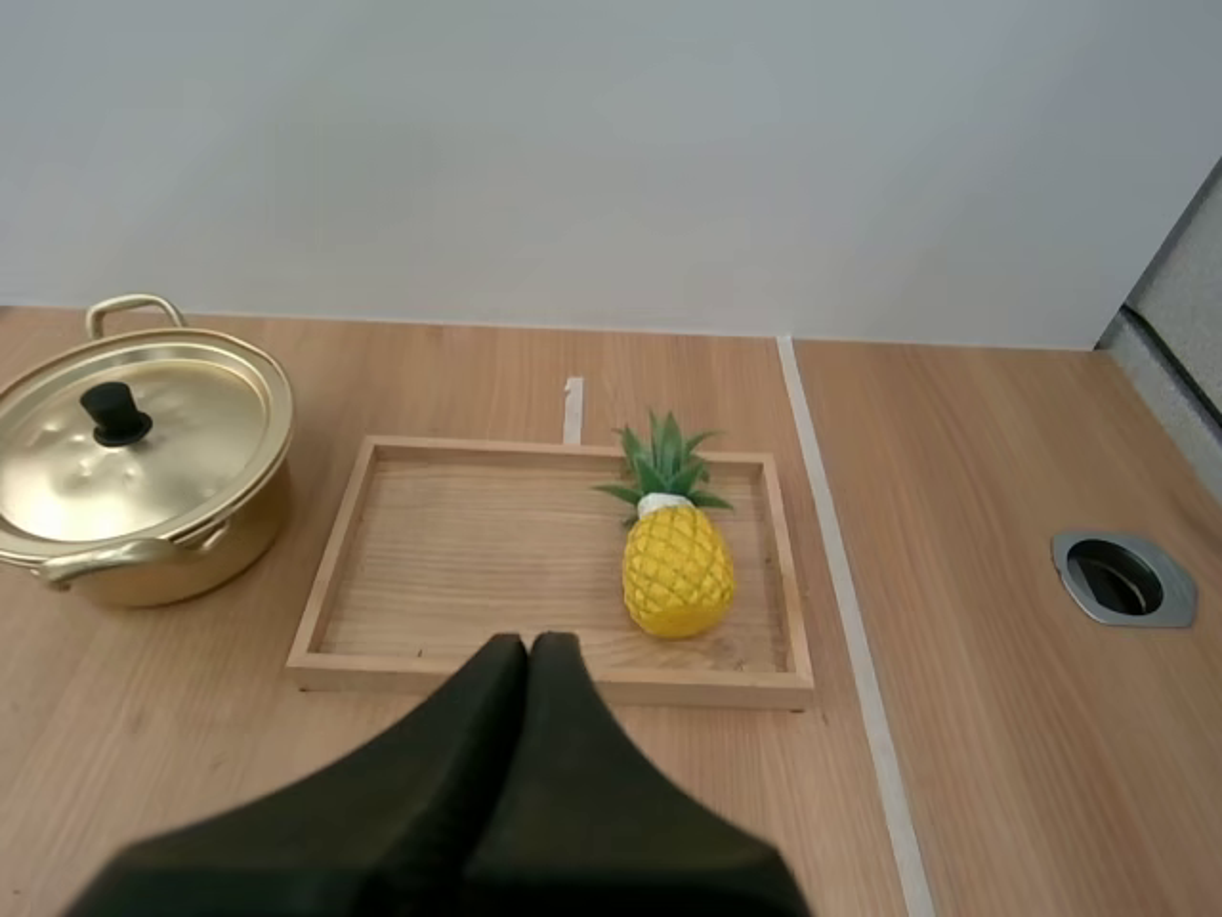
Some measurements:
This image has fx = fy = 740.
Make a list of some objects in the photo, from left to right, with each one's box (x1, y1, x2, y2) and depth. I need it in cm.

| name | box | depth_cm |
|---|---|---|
| gold pot | [0, 294, 294, 608] | 37.2 |
| wooden tray | [286, 437, 813, 709] | 42.9 |
| yellow toy pineapple | [598, 413, 735, 638] | 35.7 |

